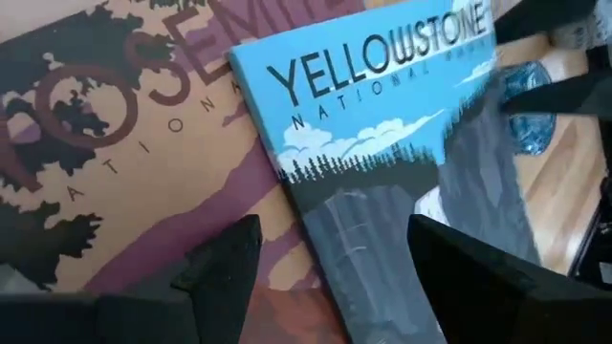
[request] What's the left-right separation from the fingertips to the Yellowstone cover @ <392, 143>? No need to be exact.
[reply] Close to 3 centimetres right.
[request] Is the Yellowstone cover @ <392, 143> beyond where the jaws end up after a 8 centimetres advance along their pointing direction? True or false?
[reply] false
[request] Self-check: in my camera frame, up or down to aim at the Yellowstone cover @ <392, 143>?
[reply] In the picture, up.
